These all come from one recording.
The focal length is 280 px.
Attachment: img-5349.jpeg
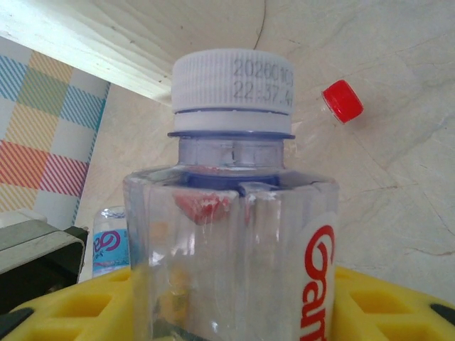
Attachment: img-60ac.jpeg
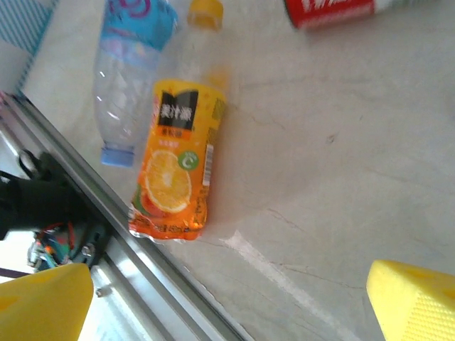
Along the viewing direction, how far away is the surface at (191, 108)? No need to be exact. 212 millimetres
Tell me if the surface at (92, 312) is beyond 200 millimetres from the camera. yep
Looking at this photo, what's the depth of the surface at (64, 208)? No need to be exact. 337 millimetres
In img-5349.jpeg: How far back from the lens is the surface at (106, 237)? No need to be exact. 361 millimetres
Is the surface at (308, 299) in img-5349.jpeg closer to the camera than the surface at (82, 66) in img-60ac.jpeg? yep
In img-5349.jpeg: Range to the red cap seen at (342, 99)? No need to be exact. 209 millimetres
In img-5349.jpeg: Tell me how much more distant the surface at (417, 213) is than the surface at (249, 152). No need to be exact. 125 millimetres
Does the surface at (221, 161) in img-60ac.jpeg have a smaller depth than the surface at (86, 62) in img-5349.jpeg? yep
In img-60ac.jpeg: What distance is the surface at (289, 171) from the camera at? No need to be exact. 220 millimetres
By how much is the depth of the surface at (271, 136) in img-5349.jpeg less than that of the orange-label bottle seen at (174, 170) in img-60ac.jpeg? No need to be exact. 138 millimetres
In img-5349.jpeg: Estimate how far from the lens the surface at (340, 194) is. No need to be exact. 238 millimetres
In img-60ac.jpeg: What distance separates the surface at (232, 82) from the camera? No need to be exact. 259 millimetres
